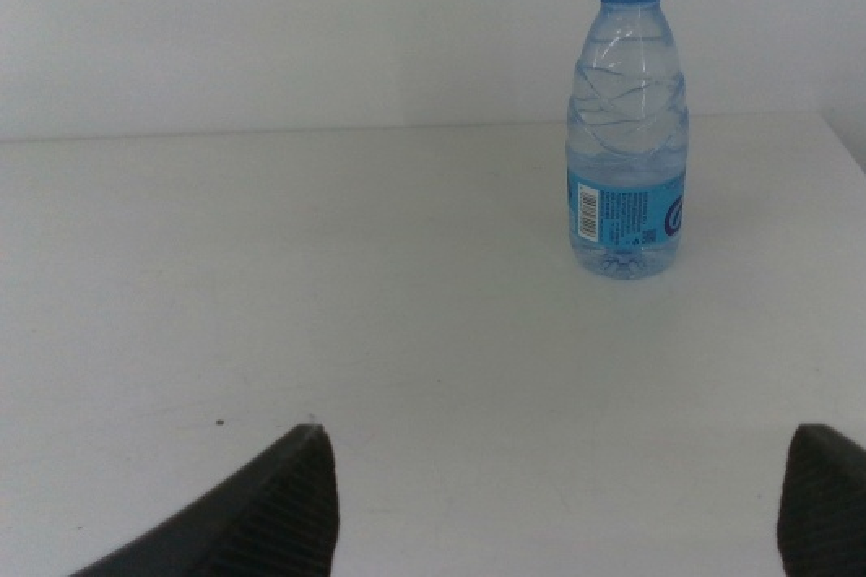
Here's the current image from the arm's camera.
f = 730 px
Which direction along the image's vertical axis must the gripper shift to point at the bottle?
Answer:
Up.
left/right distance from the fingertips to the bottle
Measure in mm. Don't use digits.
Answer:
Right: forty-five millimetres.
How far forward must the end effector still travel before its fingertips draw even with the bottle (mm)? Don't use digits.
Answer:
Two hundred seventy millimetres.
